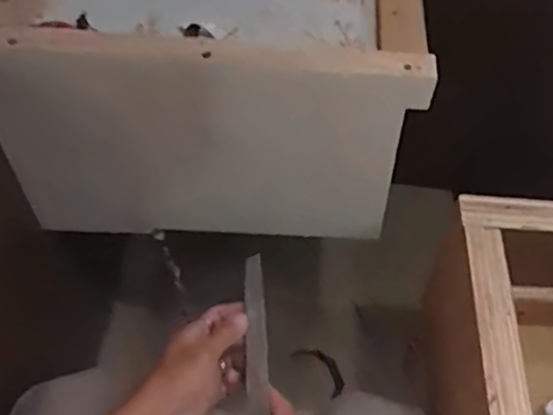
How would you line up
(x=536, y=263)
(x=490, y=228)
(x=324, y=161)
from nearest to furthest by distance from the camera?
(x=490, y=228)
(x=324, y=161)
(x=536, y=263)

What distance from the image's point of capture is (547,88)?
3.138 ft

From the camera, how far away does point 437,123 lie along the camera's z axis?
1.041 metres

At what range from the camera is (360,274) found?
1.192 metres

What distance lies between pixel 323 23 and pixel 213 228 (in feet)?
0.837

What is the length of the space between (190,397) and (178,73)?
0.275m

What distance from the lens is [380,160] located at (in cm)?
65.3

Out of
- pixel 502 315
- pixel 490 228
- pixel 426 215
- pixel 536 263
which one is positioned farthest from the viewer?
pixel 426 215

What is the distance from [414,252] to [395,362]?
0.783ft

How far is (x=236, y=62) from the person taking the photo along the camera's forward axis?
56.9 centimetres

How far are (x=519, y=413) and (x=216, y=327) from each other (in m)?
0.278

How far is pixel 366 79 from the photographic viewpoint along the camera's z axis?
0.567m

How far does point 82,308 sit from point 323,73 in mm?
611

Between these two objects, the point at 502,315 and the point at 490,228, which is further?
the point at 490,228

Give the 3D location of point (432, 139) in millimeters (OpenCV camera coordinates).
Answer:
(260, -113, 1064)

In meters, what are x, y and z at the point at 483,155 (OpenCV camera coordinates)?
(0.341, -0.086, 1.045)

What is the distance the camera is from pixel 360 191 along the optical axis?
692 millimetres

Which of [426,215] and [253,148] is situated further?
[426,215]

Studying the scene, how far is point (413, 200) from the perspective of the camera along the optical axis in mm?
1139

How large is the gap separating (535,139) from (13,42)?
76.6cm

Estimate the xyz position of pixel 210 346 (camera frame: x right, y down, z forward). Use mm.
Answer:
(-56, 120, 590)

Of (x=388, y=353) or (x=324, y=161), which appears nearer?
(x=324, y=161)

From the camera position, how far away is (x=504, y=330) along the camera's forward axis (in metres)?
0.541
